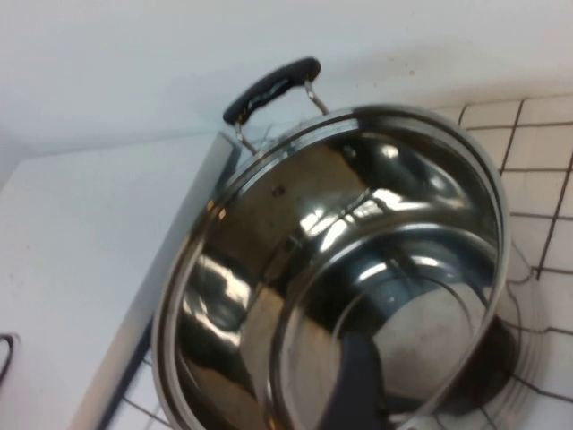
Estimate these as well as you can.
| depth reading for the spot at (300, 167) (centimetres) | 40.9 |
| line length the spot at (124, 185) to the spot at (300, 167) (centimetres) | 46.1 |
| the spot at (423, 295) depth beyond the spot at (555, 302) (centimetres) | 5.5 |
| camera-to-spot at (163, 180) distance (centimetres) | 73.8 |
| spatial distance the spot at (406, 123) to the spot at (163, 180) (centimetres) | 46.9 |
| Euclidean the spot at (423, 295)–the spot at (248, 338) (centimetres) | 13.6 |
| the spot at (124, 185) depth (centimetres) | 79.7 |
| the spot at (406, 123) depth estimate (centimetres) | 33.5 |
